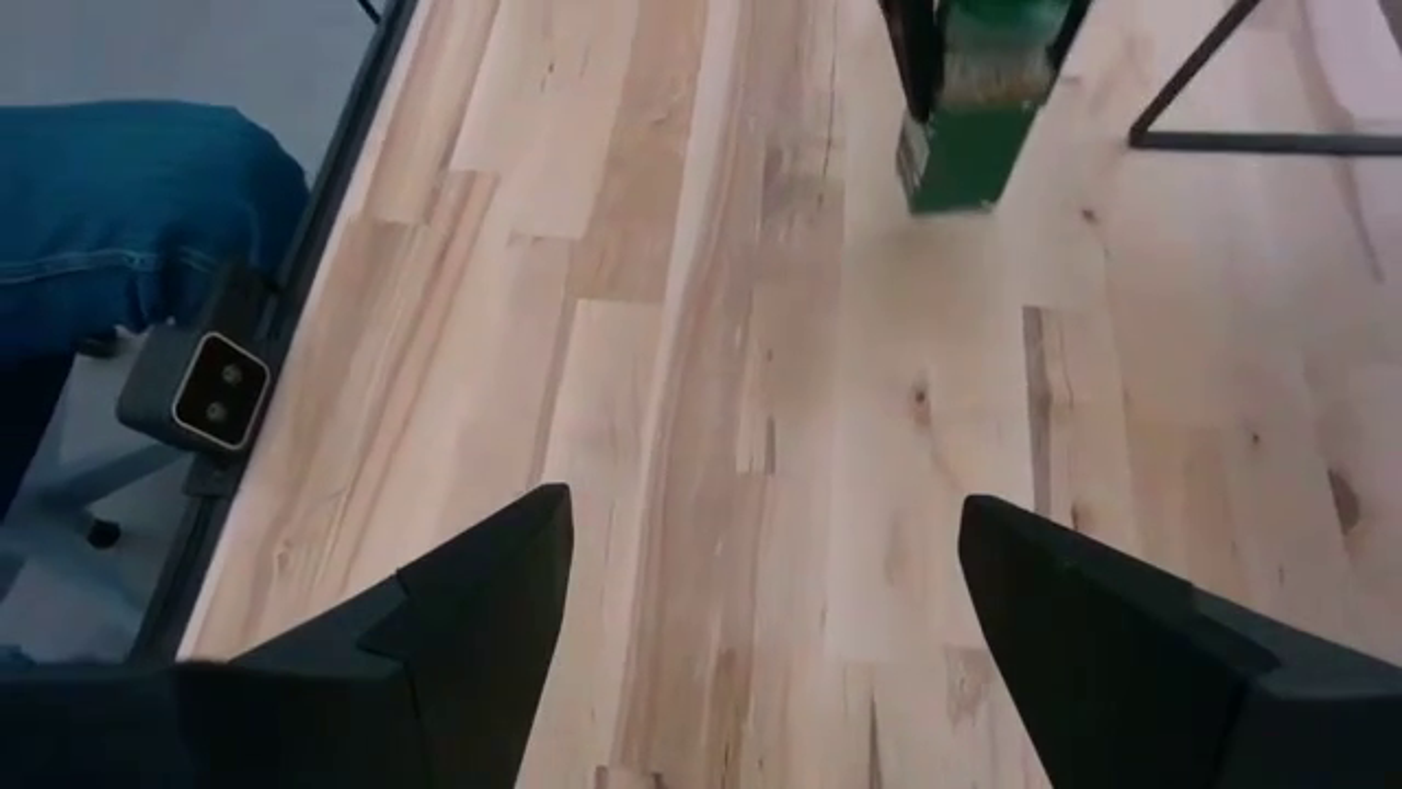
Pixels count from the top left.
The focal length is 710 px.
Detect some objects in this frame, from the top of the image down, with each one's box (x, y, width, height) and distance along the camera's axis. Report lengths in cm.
black metal stand: [1128, 0, 274, 156]; 38.2 cm
black metal stand: [129, 0, 289, 662]; 32.5 cm

